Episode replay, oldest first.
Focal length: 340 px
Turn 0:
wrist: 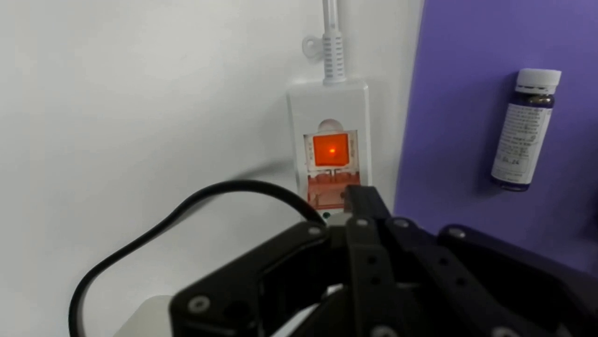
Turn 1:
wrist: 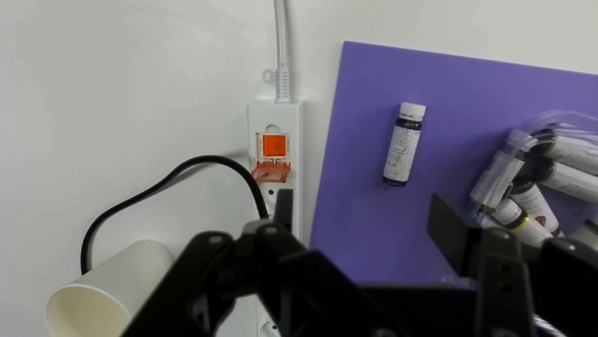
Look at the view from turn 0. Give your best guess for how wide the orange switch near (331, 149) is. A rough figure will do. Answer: 0.02 m
